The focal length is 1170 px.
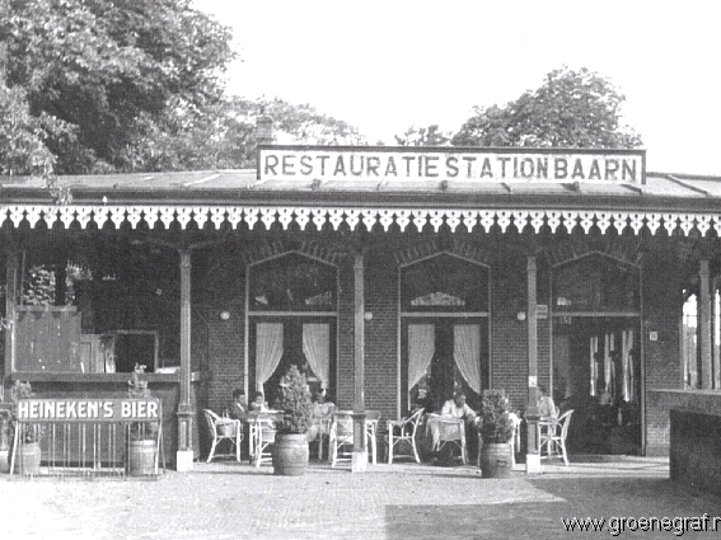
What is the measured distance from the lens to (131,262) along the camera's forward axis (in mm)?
19037

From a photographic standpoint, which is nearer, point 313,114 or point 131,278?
point 131,278

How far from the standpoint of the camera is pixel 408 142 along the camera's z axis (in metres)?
45.5

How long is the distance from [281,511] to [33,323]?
591 cm

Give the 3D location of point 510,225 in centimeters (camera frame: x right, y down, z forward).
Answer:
(213, -63, 1662)

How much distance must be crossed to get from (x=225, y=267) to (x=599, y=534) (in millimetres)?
9379

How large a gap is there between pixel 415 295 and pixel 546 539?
8691 mm

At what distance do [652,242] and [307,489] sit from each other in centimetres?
740

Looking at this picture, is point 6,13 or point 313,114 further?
point 313,114

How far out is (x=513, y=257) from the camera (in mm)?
18330

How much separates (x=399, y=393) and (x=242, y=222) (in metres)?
3.78

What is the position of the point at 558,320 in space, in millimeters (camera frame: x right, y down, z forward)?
(3159, 810, 18632)

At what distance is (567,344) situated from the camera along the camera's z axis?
61.4ft

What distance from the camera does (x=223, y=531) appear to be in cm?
1043

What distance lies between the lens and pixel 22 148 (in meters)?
16.8

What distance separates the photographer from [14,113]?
16.7 meters

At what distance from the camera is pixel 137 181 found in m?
16.9

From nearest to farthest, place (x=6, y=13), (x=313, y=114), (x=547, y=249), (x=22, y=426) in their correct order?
1. (x=22, y=426)
2. (x=547, y=249)
3. (x=6, y=13)
4. (x=313, y=114)

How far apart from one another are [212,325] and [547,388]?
17.6ft

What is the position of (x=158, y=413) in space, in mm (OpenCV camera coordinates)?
(-2583, 1836, 14912)

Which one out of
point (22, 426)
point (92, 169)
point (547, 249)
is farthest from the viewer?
point (92, 169)

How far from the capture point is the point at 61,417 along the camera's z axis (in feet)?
49.0

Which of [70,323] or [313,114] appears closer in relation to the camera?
[70,323]
